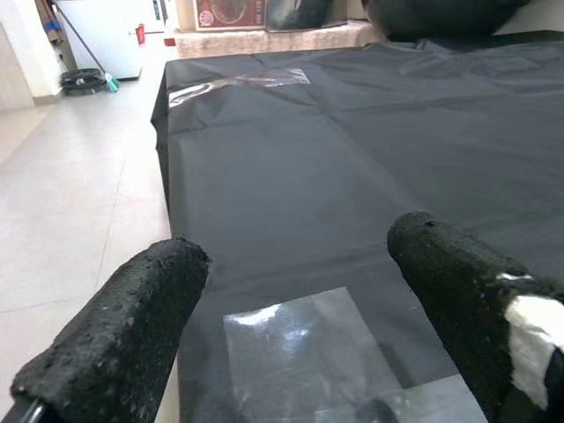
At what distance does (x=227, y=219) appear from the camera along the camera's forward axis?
8.10 inches

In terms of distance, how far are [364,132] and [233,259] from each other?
0.18 meters

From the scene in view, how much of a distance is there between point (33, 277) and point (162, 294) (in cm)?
136.0

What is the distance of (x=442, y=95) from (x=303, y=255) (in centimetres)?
30.7

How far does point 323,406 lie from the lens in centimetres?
11.6

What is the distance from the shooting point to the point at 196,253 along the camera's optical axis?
10.3 centimetres

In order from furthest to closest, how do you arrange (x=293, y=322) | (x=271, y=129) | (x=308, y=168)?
(x=271, y=129) → (x=308, y=168) → (x=293, y=322)

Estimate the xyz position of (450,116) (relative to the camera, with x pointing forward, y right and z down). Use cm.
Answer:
(33.7, 15.5, -8.9)

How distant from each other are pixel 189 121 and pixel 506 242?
0.911 feet

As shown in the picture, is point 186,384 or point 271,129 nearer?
point 186,384

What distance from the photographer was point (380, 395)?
118mm

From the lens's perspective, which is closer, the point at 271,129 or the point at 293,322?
the point at 293,322

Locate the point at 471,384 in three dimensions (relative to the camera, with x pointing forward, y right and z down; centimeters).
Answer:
(7.4, 3.8, 3.6)

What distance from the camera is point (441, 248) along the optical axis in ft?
0.27

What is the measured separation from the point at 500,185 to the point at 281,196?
141mm

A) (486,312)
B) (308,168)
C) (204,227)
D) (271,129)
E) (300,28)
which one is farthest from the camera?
(300,28)

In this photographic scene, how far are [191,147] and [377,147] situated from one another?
0.489 feet

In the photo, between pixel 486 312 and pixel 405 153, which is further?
pixel 405 153

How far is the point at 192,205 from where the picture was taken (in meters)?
0.22

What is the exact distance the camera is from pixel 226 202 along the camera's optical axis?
0.22m

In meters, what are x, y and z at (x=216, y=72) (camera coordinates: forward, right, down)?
(0.516, -0.098, -0.199)

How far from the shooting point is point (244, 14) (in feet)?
3.10

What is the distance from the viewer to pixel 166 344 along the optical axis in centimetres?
7.8
